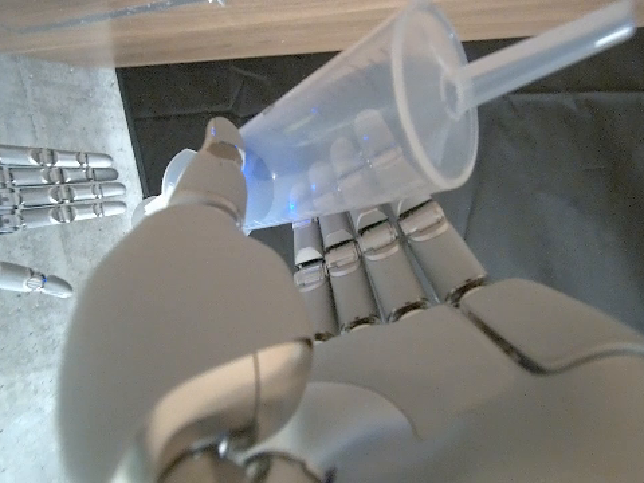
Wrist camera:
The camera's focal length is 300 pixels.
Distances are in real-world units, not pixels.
the spot at pixel (172,121)–the spot at pixel (101,109) distance:
228 millimeters
camera proximity the spot at pixel (247,83) vs the spot at pixel (172,121):
the spot at pixel (247,83)
distance from camera to the spot at pixel (624,149):
433 millimeters
